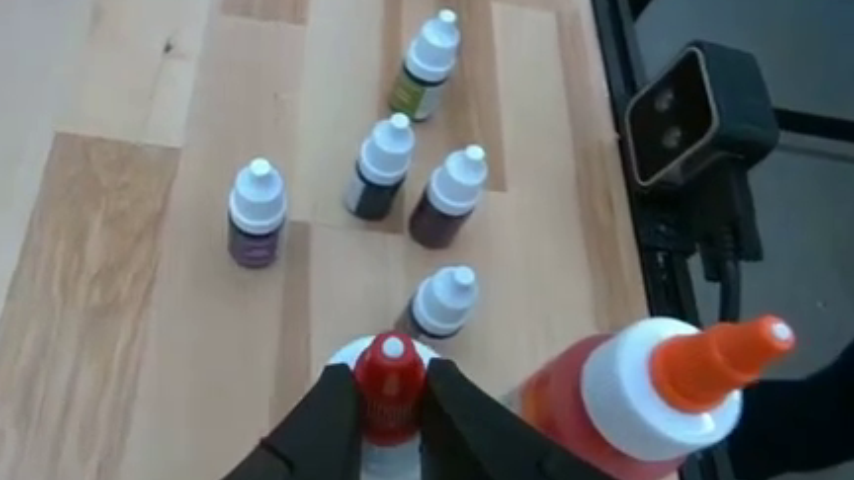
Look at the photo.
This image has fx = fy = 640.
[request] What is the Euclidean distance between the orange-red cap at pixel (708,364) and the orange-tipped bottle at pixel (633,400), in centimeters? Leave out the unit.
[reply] 1.6
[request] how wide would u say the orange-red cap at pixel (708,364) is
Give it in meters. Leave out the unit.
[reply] 0.012
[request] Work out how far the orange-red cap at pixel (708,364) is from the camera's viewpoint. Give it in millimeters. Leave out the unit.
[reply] 113
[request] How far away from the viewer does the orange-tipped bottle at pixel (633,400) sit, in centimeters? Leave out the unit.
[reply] 12.4
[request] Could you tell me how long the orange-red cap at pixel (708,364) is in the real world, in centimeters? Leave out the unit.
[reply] 2.4
